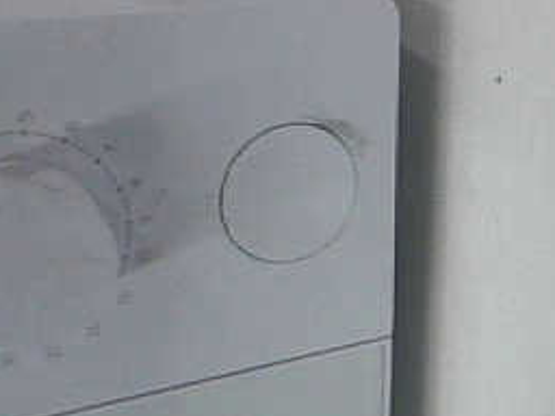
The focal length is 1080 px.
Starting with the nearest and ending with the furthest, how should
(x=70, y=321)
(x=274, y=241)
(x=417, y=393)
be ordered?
(x=70, y=321) → (x=274, y=241) → (x=417, y=393)

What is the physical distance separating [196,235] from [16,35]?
2.32 inches

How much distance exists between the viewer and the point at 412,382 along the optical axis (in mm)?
312

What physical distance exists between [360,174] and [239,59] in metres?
0.042

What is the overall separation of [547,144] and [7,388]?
132 millimetres

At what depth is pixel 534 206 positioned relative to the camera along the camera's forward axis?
0.240 metres

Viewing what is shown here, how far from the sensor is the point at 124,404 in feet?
0.858

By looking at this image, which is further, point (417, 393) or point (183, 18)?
point (417, 393)

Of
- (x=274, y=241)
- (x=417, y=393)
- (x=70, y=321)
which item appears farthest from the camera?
(x=417, y=393)

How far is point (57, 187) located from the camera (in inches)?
8.80

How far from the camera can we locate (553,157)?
0.230m

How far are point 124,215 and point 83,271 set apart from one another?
2.1 centimetres

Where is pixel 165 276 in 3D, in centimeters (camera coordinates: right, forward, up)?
(-2.6, 25.3, -1.6)

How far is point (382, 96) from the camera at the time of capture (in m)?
0.256

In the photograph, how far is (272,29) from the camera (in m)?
0.242

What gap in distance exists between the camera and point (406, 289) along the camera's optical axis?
30.7 centimetres

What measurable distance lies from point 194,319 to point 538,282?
0.268ft

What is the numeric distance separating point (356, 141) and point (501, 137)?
0.034 m

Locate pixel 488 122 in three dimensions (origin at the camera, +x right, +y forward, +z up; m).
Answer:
(0.050, 0.254, 0.020)

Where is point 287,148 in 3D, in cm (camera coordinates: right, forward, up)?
(0.2, 25.2, 1.4)

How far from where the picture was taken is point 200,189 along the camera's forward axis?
0.248m
